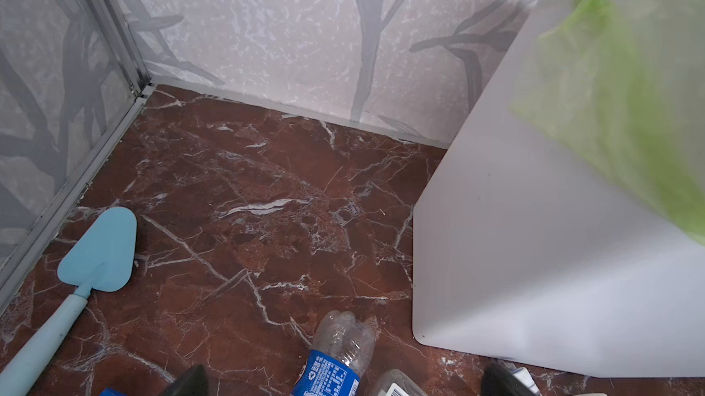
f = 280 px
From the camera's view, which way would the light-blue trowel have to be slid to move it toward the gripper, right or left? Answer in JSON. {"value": "right"}
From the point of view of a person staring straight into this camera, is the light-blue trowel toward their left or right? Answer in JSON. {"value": "right"}
